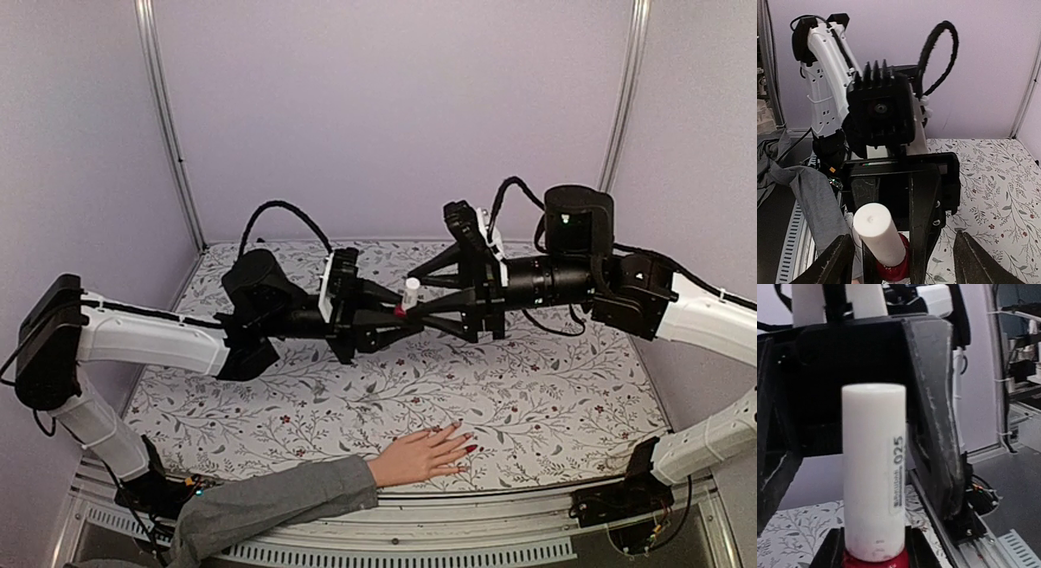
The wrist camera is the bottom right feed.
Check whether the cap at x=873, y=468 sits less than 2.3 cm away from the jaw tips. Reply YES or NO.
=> NO.
